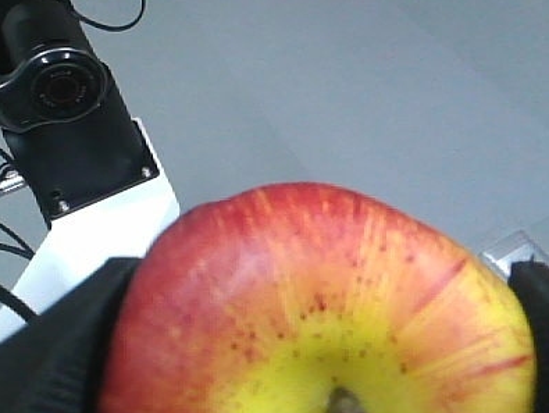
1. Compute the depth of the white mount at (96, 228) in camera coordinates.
0.537 m
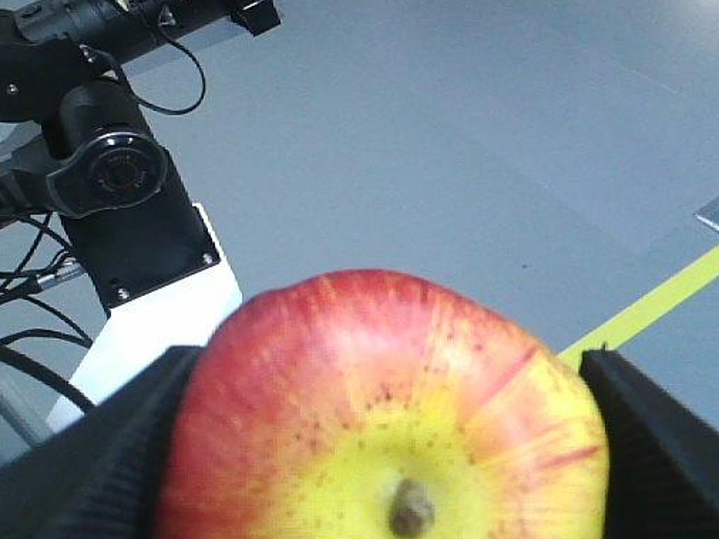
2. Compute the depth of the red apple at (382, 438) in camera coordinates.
0.097 m
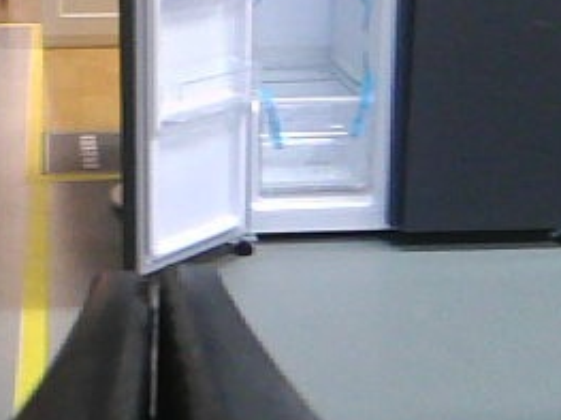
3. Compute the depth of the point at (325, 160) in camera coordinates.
2.640 m
